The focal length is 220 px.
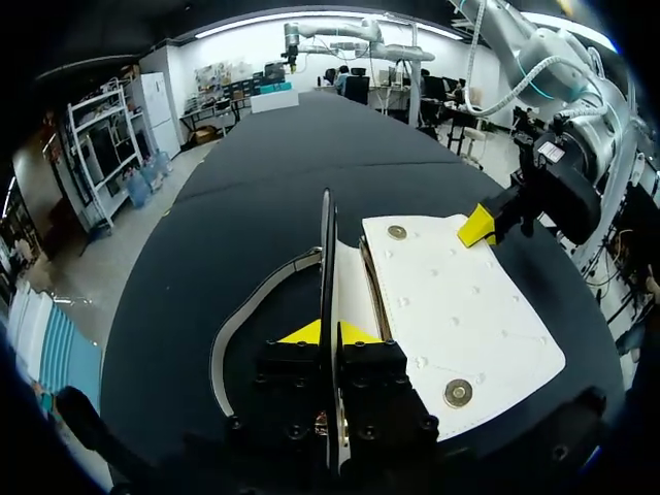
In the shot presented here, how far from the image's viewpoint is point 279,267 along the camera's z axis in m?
0.219

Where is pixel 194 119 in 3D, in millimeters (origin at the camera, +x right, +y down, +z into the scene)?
(-3193, -2978, 3777)

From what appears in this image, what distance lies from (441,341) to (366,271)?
0.087 m

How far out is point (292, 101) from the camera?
3.849ft

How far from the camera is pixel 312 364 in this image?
0.075 m

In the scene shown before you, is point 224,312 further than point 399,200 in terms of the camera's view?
No

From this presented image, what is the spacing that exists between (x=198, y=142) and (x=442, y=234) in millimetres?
5367

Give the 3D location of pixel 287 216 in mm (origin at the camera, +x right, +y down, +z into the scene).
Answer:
(-60, -41, 301)

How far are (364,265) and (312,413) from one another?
0.465 ft

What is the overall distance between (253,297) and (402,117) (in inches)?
216.19

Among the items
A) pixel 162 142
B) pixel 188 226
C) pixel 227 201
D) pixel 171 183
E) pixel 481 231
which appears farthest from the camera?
pixel 162 142

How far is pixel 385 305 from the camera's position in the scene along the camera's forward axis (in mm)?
150

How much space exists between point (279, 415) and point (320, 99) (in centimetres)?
173.9

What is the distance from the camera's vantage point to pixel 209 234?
281 millimetres

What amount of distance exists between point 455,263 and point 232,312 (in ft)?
0.702

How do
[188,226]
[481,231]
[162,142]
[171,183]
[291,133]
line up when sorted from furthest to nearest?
1. [162,142]
2. [171,183]
3. [291,133]
4. [188,226]
5. [481,231]

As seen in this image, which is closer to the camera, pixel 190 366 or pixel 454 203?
pixel 190 366

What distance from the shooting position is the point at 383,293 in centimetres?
15.8

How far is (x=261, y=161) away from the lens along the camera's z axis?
46.4 cm

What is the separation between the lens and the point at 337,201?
31.9cm

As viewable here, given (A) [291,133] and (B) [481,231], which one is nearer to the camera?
(B) [481,231]

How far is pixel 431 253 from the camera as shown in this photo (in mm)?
182

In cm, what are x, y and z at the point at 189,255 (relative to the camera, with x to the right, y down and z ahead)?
(-19.1, 1.3, 25.3)
